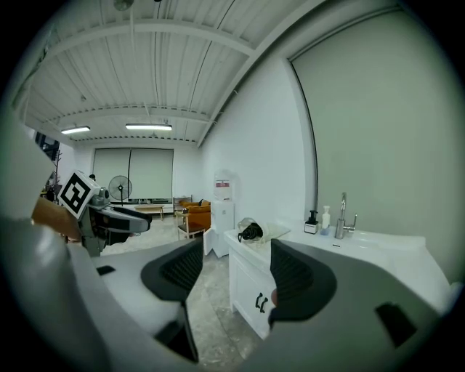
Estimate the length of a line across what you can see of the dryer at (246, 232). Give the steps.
Real size ≈ 13.3 cm
Edge pixels: (237, 235), (261, 228)
Size in the image = √((261 − 237)² + (235 − 228)²) = 25 px
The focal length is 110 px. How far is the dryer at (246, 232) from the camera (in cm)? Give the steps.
Distance from the camera = focal length × real size / size in the image = 110 × 13.3 / 25 = 58.5 cm
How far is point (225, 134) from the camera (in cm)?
206.2
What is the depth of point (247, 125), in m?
1.376
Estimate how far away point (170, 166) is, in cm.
406.6
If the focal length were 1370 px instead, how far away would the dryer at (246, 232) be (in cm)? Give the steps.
Distance from the camera = focal length × real size / size in the image = 1370 × 13.3 / 25 = 728.8 cm
